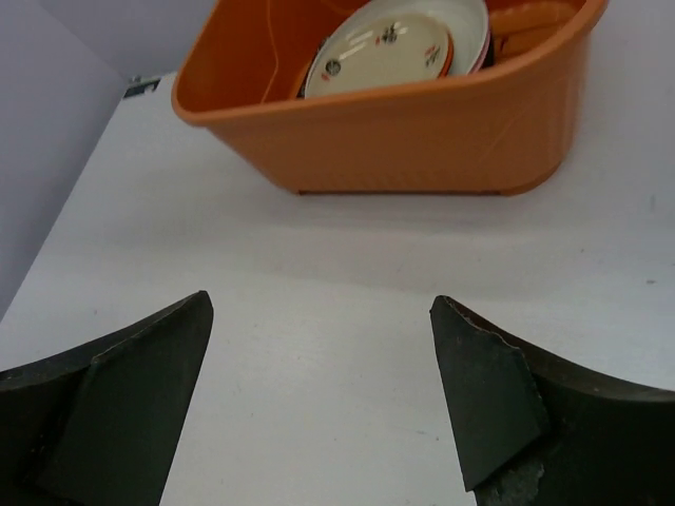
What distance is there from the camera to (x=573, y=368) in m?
0.086

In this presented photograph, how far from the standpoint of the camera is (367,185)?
0.428 metres

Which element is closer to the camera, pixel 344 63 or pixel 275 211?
pixel 344 63

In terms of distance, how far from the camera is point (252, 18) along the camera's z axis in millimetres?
497

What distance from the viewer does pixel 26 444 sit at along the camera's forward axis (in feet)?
0.200

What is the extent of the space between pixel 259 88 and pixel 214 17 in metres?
0.091

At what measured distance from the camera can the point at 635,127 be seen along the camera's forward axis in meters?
0.361

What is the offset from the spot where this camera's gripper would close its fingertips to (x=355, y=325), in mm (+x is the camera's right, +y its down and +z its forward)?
(24, 47, 252)

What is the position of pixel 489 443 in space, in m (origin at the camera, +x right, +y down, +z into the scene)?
(0.036, 0.044, 0.097)

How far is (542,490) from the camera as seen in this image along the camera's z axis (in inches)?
2.99

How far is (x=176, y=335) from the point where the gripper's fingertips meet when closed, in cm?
5.1

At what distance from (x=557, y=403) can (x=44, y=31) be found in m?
1.043

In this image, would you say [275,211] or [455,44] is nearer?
[455,44]

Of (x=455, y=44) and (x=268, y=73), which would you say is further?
(x=268, y=73)

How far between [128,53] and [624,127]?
0.892m

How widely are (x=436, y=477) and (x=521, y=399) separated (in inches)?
10.78

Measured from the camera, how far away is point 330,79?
45.9cm

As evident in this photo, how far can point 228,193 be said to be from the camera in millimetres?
576

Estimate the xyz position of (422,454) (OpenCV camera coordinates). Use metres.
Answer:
(0.067, 0.155, 0.325)

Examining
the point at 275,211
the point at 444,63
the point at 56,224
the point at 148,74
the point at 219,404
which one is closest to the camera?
the point at 444,63

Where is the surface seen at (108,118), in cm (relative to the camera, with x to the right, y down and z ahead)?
(-50.3, -30.8, 89.5)

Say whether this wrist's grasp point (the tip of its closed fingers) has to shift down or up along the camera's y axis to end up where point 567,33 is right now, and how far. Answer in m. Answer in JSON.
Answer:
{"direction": "up", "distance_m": 0.145}

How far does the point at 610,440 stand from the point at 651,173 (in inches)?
14.67

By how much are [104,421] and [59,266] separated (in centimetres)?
75.1

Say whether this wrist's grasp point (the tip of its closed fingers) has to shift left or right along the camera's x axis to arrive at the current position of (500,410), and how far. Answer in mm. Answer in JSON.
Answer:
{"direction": "right", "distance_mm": 42}

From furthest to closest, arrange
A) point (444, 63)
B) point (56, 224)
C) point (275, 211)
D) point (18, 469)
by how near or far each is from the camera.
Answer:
point (56, 224)
point (275, 211)
point (444, 63)
point (18, 469)

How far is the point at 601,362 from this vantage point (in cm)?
29.8
